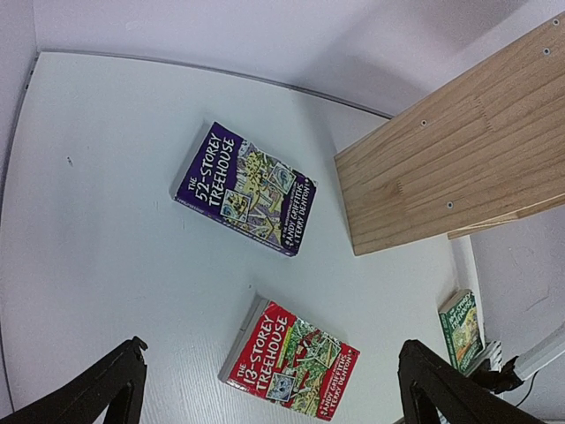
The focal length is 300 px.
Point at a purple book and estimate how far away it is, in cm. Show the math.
Pixel: (236, 185)
Opposite edges: (193, 160), (307, 217)
Apparent size = sqrt((307 - 193)**2 + (217 - 160)**2) = 127 px
True size ~ 19.3 cm
Distance from the camera = focal length * true size / apparent size = 300 * 19.3 / 127 = 45.6 cm
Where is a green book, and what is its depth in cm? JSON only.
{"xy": [457, 314], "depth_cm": 62.2}
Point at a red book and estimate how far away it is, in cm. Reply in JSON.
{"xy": [283, 361], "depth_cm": 38.2}
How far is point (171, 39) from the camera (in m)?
0.42
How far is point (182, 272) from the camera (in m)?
0.37
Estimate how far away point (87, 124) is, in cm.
35.4
